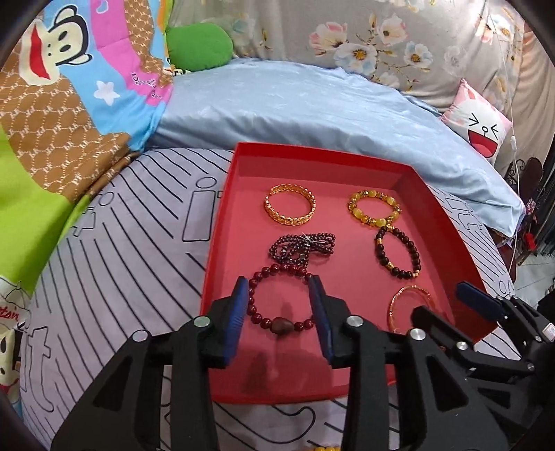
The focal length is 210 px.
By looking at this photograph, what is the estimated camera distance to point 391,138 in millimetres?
354

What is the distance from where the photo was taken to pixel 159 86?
0.378 meters

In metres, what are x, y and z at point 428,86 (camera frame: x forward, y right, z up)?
(0.751, 0.822, 0.756)

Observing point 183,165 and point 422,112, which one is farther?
point 422,112

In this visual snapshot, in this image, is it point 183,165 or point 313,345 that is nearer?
point 313,345

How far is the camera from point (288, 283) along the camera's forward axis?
0.569 feet

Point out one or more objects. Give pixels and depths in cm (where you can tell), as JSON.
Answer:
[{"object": "grey striped sheet", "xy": [121, 260], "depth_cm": 16.5}, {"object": "blue pillow", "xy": [312, 110], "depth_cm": 37.8}, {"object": "yellow bead bracelet", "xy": [374, 208]}, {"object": "gold chain cuff", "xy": [290, 204]}, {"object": "red tray", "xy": [222, 221]}, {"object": "dark purple bead strand", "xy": [301, 246]}]

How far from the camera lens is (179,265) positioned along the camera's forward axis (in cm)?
17.4

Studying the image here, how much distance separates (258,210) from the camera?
0.743 feet

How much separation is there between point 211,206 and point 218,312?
159mm

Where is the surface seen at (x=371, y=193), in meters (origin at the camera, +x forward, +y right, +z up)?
(0.260, 0.123, 0.042)

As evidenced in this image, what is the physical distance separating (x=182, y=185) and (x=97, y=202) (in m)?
0.128

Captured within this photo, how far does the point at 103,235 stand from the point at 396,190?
0.389 meters

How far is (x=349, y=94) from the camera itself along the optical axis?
565mm

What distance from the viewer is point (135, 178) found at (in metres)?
0.246

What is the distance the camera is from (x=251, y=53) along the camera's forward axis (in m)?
0.798

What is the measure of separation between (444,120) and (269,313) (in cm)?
118.5

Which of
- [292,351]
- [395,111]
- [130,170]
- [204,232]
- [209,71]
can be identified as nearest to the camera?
[292,351]
